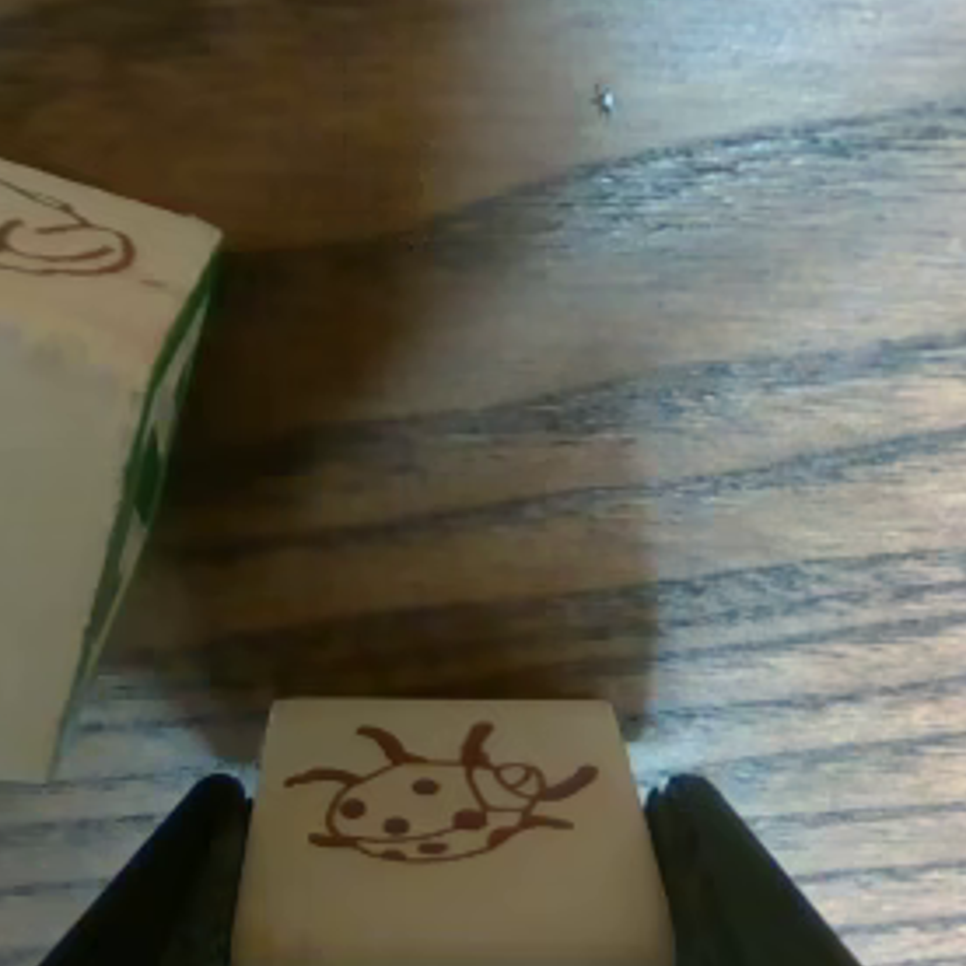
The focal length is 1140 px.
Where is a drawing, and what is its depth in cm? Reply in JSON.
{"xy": [421, 813], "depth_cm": 8.7}
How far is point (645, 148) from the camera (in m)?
0.085
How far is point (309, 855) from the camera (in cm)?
8.3
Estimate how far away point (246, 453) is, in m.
0.093
